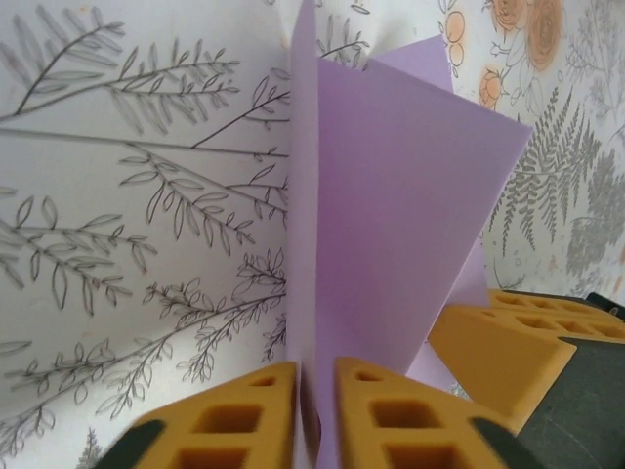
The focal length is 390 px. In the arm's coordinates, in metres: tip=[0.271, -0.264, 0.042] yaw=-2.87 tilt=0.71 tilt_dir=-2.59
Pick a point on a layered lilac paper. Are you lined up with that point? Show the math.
Layered lilac paper: at (404, 163)
Spot straight below the gripper: (247, 327)
Offset right in the image ≈ 0.035 m
Offset up in the image ≈ 0.050 m
Image right, in the arm's axes = (cos(yaw), sin(yaw)) = (cos(-2.87), sin(-2.87)) = (-0.963, -0.268)
Image up, in the arm's axes = (-sin(yaw), cos(yaw)) = (0.268, -0.963)
Move = offset right · image right + offset up · image up = 0.035 · (-0.963, -0.268) + 0.050 · (0.268, -0.963) = (-0.020, -0.058) m
Target = tip + move = (0.271, -0.264) + (-0.020, -0.058) = (0.251, -0.322) m
Length of the move = √((-0.020)² + (-0.058)²) = 0.061 m
Lined up (within 0.02 m)? 0.061 ≥ 0.02, so no
